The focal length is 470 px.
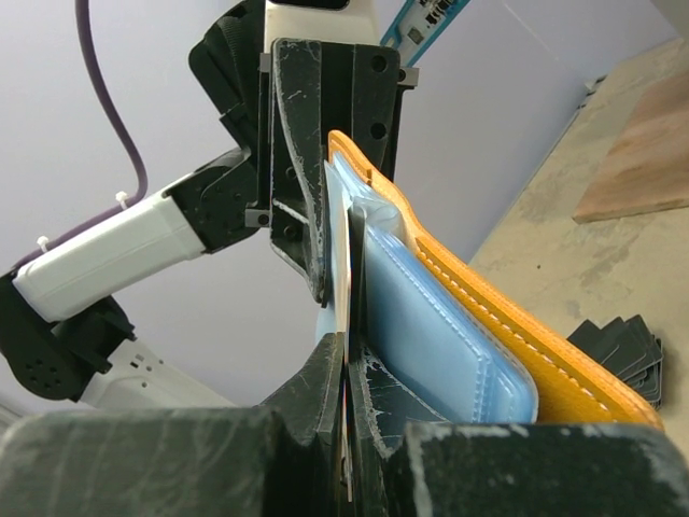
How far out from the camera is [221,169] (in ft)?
1.052

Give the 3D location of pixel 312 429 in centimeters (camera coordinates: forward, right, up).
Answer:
(7.3, -0.5, -2.7)

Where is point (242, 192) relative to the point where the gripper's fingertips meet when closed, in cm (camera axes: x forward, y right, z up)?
(17.4, -7.0, 7.3)

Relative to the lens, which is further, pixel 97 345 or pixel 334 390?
pixel 97 345

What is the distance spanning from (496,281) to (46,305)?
0.533 m

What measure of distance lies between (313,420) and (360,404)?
0.011 meters

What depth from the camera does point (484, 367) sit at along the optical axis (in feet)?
0.253

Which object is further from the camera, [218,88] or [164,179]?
[164,179]

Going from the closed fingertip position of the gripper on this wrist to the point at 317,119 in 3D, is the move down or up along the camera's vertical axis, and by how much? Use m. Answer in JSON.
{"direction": "up", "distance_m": 0.090}

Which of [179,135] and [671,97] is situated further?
[179,135]

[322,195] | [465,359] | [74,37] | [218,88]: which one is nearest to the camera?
[465,359]

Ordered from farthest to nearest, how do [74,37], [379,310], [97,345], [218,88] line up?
[74,37], [97,345], [218,88], [379,310]

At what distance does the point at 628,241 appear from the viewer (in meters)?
0.474

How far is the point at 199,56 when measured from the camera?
11.83 inches

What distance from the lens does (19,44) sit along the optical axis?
67.5 cm

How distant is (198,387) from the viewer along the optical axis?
49.2 centimetres

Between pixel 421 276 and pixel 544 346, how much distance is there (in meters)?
0.030

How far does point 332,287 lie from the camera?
0.566 ft

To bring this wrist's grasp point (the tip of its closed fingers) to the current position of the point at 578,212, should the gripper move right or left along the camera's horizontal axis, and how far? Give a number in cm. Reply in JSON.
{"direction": "right", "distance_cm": 28.5}

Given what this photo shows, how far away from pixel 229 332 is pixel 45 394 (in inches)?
13.96

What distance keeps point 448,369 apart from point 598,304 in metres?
0.434

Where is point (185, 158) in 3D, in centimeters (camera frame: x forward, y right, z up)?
(73.8, -24.8, 15.6)

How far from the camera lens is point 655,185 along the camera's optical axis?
18.61 inches

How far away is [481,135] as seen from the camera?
0.834 metres

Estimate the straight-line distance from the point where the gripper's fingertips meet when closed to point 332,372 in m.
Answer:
0.044

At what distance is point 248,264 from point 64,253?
39.4cm

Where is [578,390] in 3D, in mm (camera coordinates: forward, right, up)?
(71, 36, -20)
